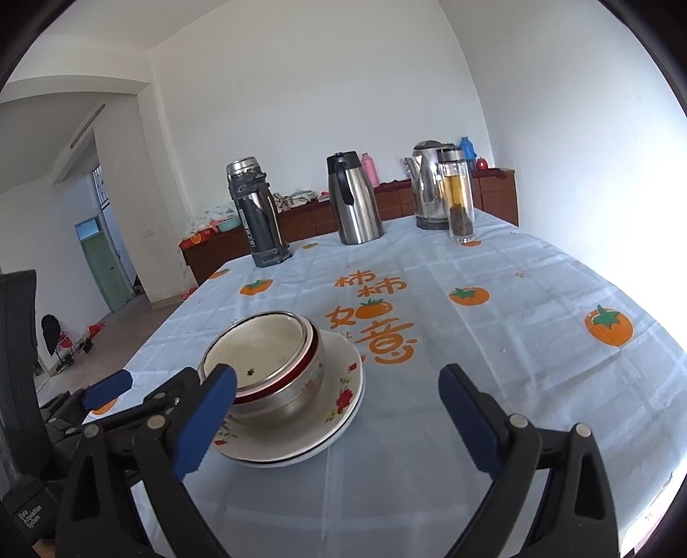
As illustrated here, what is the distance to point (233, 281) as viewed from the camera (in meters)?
0.73

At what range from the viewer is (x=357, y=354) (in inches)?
9.71

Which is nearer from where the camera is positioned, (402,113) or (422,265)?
(422,265)

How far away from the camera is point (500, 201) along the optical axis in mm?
2055

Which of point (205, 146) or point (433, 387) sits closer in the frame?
point (433, 387)

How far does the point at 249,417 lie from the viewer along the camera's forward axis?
180 mm

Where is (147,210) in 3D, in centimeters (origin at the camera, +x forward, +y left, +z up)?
(287.4, 264.9, 118.1)

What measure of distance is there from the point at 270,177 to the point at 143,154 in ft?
6.68

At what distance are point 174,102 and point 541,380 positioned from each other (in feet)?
12.91

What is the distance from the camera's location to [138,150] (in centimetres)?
246.8

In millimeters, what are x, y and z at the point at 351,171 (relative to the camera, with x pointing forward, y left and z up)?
(638, -40, 320)

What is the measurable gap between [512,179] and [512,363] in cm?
254.9

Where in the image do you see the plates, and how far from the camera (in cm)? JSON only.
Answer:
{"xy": [344, 378], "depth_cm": 23.8}

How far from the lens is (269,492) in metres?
0.17

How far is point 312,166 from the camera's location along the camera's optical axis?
8.266ft

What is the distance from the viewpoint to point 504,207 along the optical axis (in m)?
2.08

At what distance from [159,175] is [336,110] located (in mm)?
2379
